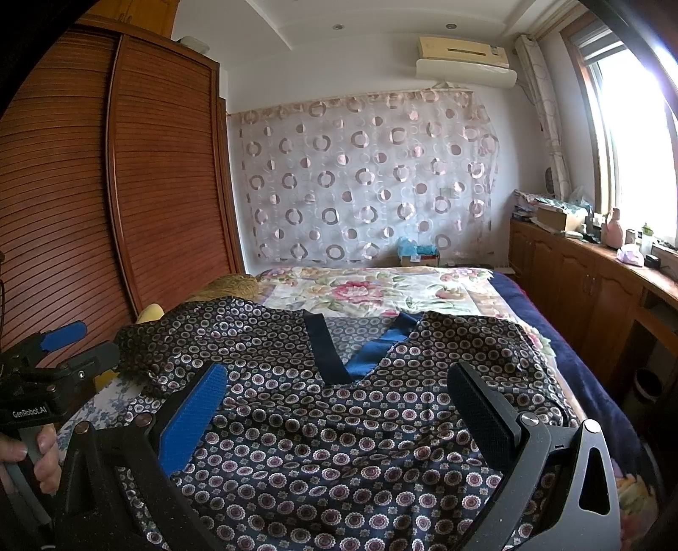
**Question:** Quick one: depth of the curtain at x=365, y=178, in m?
**Answer:** Approx. 1.99 meters

**Question:** Estimate depth: point x=164, y=330. I need it in m.
**Answer:** Approx. 0.37 meters

**Question:** Tell me the distance between point x=164, y=330 and the curtain at x=365, y=178. I need it in m.
**Answer:** Approx. 1.96 meters

